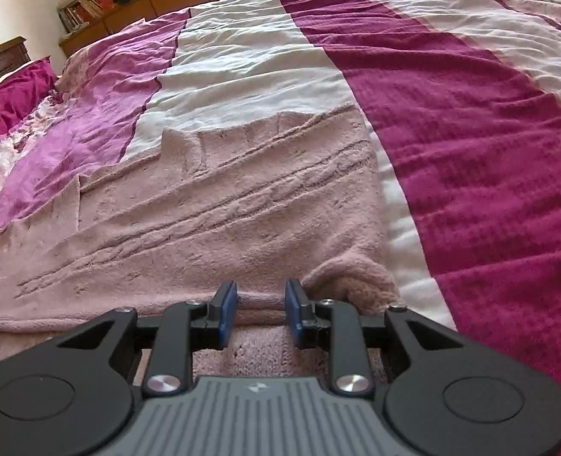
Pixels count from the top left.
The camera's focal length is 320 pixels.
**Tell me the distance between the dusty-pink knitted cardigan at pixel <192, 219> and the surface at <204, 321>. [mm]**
~138 millimeters

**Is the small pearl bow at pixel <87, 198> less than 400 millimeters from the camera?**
can't see any small pearl bow

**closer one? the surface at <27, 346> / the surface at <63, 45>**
the surface at <27, 346>

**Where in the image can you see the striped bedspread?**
<474, 125>

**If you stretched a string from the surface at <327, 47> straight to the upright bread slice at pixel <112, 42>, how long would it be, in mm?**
not in this picture

